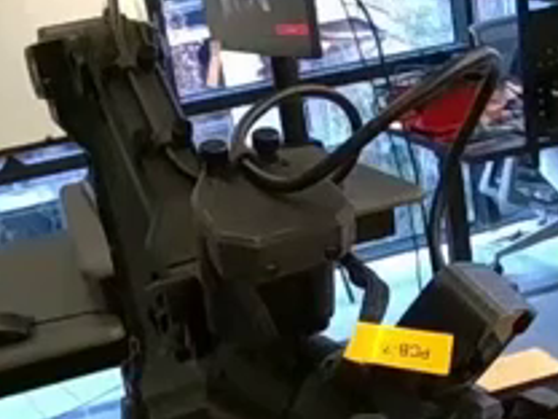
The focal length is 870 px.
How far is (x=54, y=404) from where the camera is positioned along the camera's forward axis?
3.085m

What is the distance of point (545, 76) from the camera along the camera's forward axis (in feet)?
7.606

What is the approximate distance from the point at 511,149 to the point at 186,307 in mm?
2068

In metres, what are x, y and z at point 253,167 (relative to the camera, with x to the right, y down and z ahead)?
(-0.010, -0.017, 0.373)

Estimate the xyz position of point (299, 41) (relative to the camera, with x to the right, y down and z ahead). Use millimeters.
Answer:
(28, -211, 1142)

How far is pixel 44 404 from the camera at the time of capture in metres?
3.102

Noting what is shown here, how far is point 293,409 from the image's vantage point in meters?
0.367

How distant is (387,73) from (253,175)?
326.3 cm

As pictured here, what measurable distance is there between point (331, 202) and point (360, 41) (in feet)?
10.783

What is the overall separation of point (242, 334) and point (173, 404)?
1.038ft

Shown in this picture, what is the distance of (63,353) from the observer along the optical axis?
104.7cm

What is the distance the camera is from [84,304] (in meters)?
1.167

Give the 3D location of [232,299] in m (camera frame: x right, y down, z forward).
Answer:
(-0.019, 0.038, 0.360)

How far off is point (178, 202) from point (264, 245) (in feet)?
0.481

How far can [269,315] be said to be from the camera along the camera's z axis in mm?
360

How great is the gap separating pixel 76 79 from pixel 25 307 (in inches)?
27.55

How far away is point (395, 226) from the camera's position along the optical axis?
116.5cm

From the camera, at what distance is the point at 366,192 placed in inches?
47.33
